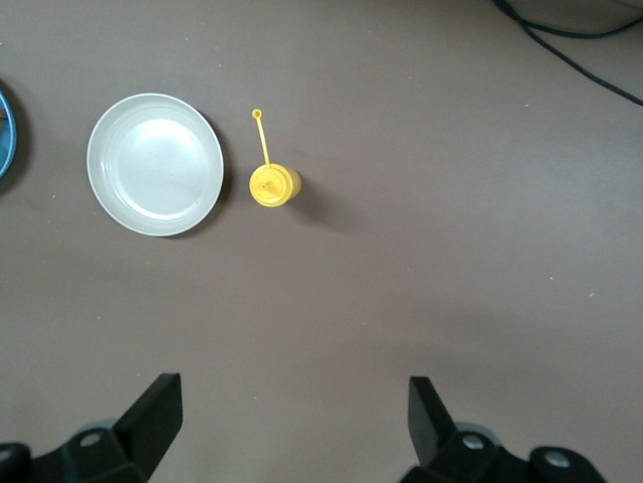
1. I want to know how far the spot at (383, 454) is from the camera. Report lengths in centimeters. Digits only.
62.0
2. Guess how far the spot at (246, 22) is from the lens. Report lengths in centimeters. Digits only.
53.6
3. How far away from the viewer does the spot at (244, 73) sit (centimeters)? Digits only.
54.6
